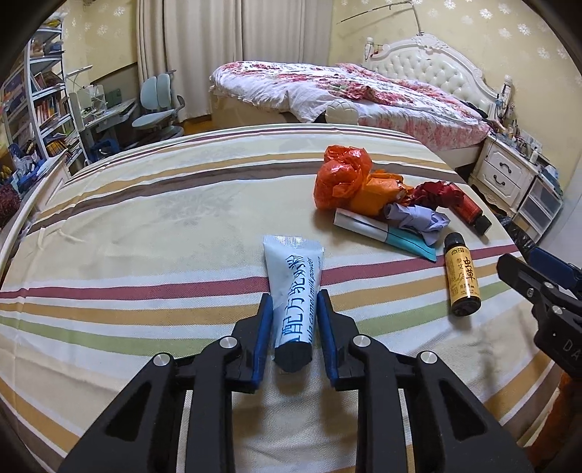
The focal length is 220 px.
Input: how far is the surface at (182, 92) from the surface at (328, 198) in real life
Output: around 277.6 cm
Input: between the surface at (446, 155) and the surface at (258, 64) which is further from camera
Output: the surface at (258, 64)
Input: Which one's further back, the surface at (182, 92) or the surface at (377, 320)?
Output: the surface at (182, 92)
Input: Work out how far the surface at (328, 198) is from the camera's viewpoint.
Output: around 16.6 cm
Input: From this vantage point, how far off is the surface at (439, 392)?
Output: around 4.7 cm
